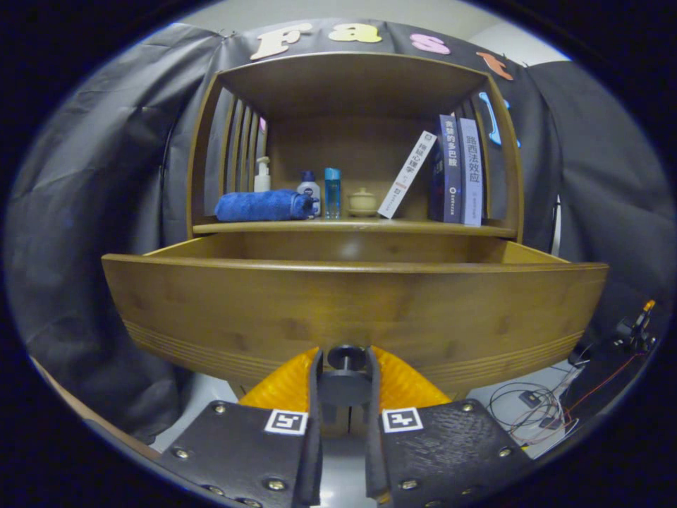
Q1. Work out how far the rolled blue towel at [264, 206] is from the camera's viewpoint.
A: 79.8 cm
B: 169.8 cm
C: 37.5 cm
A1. C: 37.5 cm

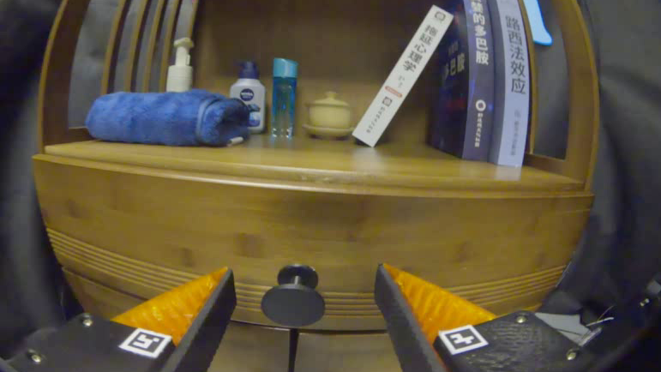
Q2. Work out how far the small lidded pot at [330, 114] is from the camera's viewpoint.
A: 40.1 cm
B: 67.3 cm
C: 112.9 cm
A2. A: 40.1 cm

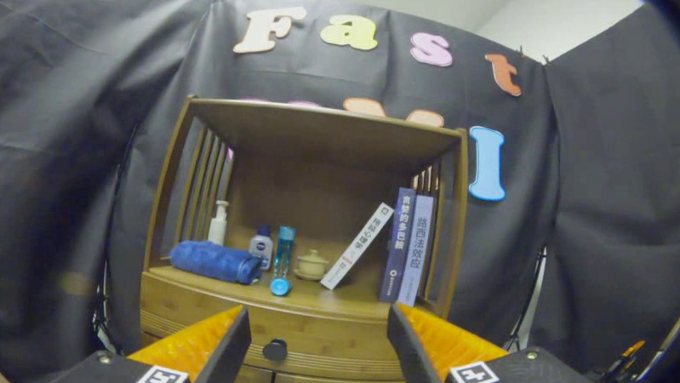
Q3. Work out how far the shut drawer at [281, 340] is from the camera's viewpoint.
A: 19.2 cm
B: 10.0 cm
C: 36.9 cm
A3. C: 36.9 cm

